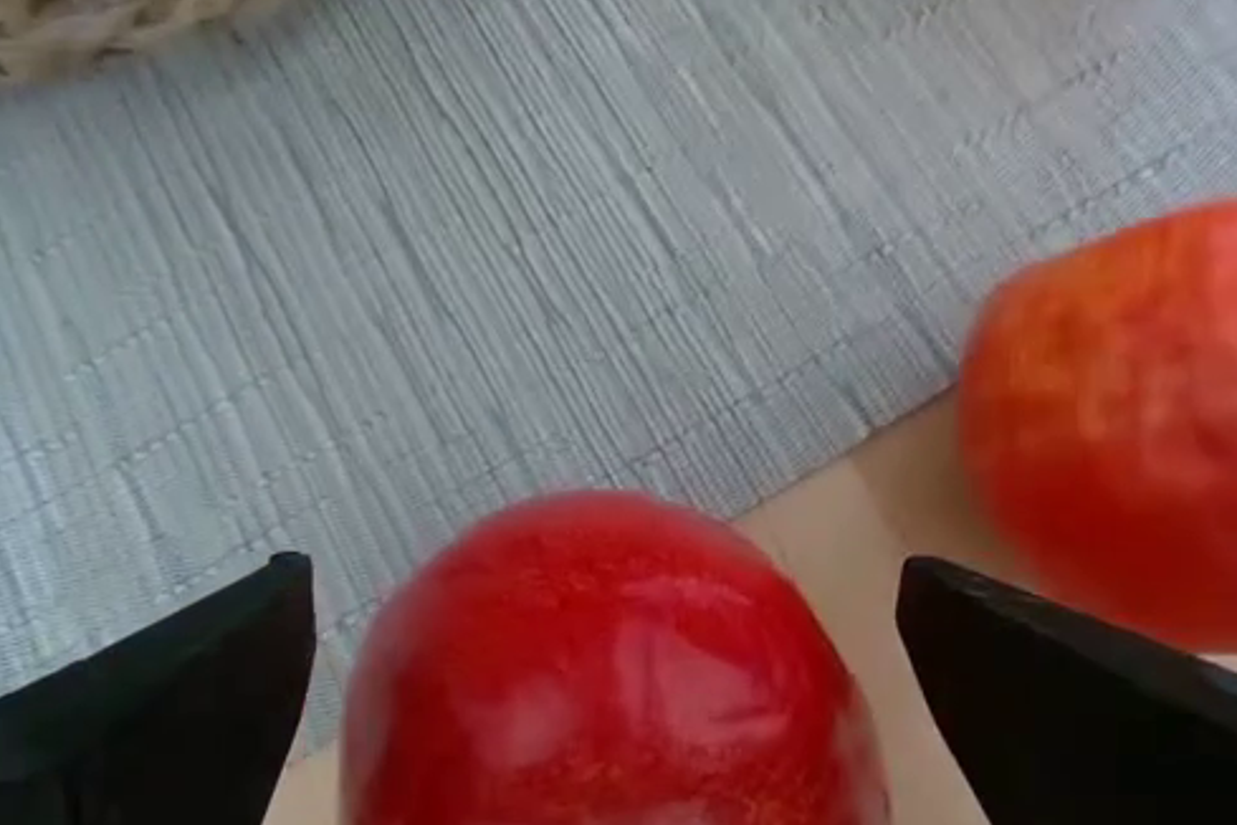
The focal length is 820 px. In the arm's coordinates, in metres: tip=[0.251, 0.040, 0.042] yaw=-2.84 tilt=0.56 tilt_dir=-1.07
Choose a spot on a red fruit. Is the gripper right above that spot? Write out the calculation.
Red fruit: at (600, 694)
Going straight down, the gripper lands at: (622, 584)
Offset right in the picture ≈ -0.003 m
Offset up in the picture ≈ -0.012 m
Picture right, in the arm's axes = (cos(yaw), sin(yaw)) = (cos(-2.84), sin(-2.84)) = (-0.955, -0.297)
Picture up, in the arm's axes = (-sin(yaw), cos(yaw)) = (0.297, -0.955)
Move = offset right × picture right + offset up × picture up = -0.003 × (-0.955, -0.297) + (-0.012) × (0.297, -0.955) = (-0.001, 0.012) m
Target = tip + move = (0.251, 0.040) + (-0.001, 0.012) = (0.250, 0.052) m
Length of the move = √((-0.001)² + 0.012²) = 0.012 m
Lined up (within 0.02 m)? 0.012 < 0.02, so yes
